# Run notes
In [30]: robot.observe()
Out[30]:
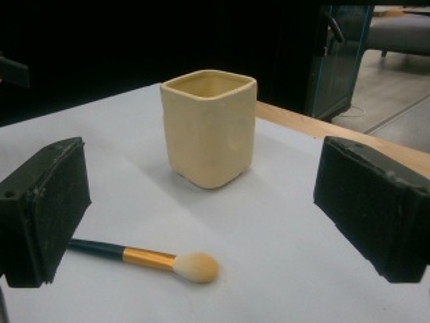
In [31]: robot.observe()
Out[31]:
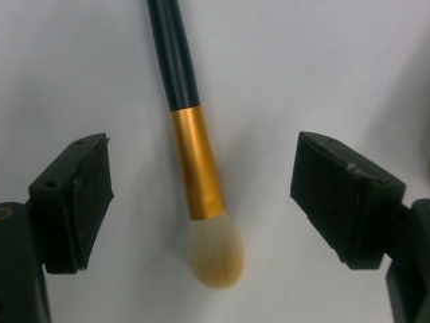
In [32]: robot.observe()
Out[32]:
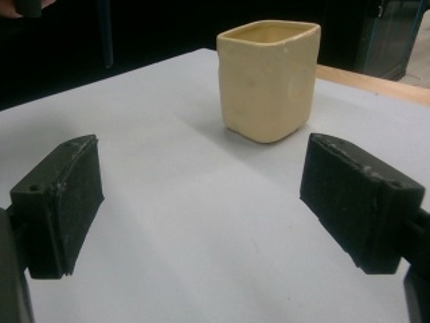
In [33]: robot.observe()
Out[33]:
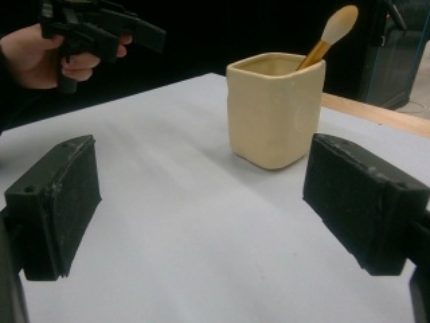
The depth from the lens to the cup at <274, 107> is 29 cm.
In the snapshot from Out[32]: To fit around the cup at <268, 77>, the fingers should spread 10 cm.
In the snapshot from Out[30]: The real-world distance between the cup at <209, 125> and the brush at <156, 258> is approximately 13 cm.
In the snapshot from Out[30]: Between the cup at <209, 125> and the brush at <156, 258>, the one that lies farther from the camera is the cup.
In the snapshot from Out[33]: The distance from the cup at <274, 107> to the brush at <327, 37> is 9 cm.
